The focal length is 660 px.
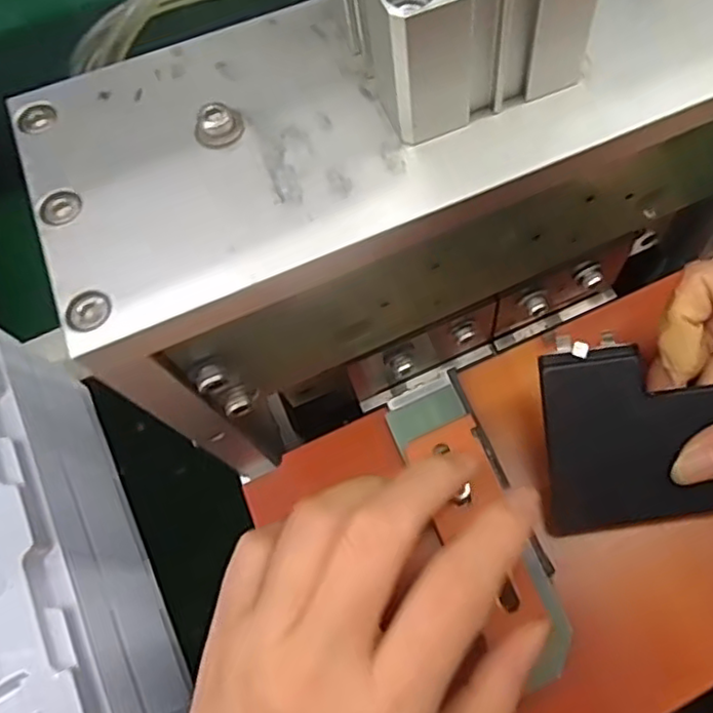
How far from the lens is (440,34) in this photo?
0.131 meters

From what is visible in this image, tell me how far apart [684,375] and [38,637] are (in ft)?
0.831

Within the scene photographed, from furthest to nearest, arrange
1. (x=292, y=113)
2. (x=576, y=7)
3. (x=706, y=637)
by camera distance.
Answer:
(x=706, y=637), (x=292, y=113), (x=576, y=7)

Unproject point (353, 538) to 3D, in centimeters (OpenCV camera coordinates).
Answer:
(0.0, 4.7, 18.3)

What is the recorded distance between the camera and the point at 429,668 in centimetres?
17.5

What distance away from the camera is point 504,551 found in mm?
182

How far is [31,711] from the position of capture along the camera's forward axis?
0.271 meters

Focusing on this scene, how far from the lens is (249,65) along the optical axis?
17.5cm

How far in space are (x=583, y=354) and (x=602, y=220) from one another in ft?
0.165

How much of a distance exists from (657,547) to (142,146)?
22.1 centimetres

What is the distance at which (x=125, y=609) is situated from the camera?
0.327 m

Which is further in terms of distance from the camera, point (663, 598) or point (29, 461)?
point (29, 461)

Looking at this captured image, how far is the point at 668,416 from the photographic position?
236mm

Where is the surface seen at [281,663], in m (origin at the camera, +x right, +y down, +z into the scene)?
(-0.018, 0.078, 0.186)

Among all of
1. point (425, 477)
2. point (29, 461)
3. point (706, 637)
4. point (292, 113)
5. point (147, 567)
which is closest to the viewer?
point (292, 113)

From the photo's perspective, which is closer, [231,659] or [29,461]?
[231,659]

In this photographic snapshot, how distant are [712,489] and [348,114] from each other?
7.43 inches

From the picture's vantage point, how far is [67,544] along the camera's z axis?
305 mm

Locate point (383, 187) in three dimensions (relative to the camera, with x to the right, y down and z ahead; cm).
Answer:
(0.7, -4.2, 16.0)

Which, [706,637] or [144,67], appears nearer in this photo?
[144,67]

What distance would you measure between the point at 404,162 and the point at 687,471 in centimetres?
15.4

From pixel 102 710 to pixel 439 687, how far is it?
15.1cm

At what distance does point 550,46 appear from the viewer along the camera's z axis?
0.147 meters
